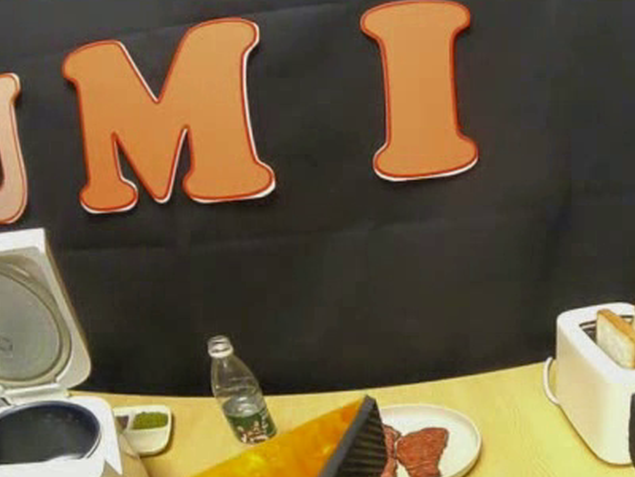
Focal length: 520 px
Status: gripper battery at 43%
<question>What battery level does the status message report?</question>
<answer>The gripper battery is at 43%.</answer>
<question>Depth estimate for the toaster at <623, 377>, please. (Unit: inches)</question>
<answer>17.5</answer>
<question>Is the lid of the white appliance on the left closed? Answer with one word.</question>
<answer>No</answer>
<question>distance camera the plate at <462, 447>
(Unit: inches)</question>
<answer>23.9</answer>
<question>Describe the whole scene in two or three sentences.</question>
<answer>A light wooden table holds an open white appliance with a dark inner pot, a small white dish of something green, a clear bottle, a plate of reddish-brown food and a white toaster with bread in it. Behind the table is a black backdrop with large orange letters on it. An orange-yellow gripper part with a dark ridged edge reaches in from the bottom.</answer>
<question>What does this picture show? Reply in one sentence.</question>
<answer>It shows a gripper over a wooden table set with food and kitchen appliances, in front of a black backdrop with big orange letters.</answer>
